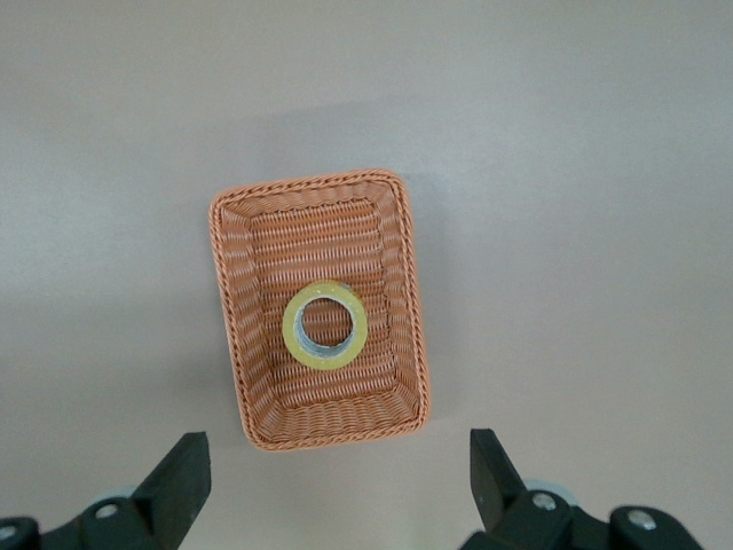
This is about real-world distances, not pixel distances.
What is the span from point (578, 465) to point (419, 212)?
0.439 meters

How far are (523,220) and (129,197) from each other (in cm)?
53.0

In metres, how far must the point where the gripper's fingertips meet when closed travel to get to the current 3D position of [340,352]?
0.418

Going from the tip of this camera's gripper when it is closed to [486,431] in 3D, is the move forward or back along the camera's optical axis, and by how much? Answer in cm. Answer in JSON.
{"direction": "back", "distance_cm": 2.3}

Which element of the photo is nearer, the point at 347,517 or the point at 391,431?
the point at 391,431

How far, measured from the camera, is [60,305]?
60.7 centimetres

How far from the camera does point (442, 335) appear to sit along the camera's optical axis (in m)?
0.618

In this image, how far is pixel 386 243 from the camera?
0.582 m

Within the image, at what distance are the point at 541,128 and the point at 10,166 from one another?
2.306ft

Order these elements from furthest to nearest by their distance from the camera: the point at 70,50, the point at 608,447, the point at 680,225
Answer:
the point at 608,447, the point at 680,225, the point at 70,50

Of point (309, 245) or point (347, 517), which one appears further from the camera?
point (347, 517)

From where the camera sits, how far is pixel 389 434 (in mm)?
577

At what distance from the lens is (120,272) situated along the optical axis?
1.975 ft

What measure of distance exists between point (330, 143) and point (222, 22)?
203 millimetres

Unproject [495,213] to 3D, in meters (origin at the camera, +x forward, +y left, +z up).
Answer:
(0.597, -0.170, 0.085)

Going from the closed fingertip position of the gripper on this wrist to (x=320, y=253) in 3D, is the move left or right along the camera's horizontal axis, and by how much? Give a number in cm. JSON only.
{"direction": "left", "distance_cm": 5.5}

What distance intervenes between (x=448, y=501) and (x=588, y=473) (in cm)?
21.0

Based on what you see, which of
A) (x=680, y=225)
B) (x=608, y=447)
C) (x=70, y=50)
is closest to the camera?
(x=70, y=50)

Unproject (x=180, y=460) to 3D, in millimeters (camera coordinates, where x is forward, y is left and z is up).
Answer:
(128, 55, -53)

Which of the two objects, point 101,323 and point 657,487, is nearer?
point 101,323

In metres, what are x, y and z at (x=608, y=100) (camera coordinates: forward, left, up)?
(0.578, -0.315, 0.232)

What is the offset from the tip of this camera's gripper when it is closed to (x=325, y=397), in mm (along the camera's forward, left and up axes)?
(465, 51, -111)

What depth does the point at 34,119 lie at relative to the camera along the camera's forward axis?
574 millimetres

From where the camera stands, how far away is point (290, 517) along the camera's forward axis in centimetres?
65.2

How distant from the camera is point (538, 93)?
0.576 m

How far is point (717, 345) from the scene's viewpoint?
0.625m

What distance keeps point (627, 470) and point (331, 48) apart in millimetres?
725
